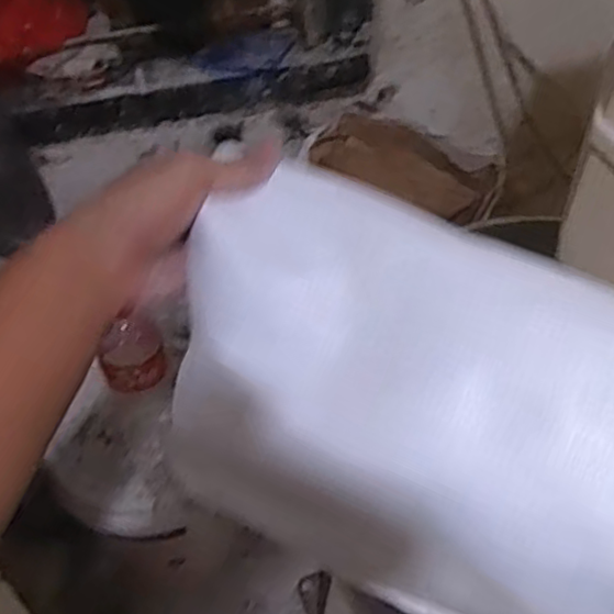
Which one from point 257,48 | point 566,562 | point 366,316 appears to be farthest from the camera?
point 257,48

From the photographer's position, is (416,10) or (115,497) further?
(115,497)

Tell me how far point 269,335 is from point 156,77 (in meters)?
0.704

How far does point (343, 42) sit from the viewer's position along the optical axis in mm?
999

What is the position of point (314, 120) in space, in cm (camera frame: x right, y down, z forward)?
(1.2, -27.3, 102.5)

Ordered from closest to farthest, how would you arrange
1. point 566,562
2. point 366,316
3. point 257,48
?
point 566,562 → point 366,316 → point 257,48

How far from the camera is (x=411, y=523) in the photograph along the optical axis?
1.027 ft

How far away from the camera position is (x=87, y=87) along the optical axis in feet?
3.037

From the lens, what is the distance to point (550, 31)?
1068mm

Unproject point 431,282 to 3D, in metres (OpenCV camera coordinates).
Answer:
(0.059, -0.012, 0.333)

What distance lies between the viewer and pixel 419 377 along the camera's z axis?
0.321 metres

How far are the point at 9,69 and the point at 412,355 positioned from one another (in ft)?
2.512

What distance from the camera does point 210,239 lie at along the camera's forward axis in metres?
0.361

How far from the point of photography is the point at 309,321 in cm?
34.3

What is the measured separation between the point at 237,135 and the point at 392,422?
0.765 metres

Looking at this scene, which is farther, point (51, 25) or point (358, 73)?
point (358, 73)

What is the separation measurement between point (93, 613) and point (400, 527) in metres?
1.098

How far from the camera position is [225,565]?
4.381ft

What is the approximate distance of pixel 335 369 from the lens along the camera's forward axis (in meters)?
0.335

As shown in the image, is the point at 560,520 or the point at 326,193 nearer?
the point at 560,520

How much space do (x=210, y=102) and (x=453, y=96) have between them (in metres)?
0.387

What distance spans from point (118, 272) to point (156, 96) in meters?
0.668

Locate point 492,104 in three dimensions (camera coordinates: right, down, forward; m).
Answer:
(0.314, -0.342, 1.174)
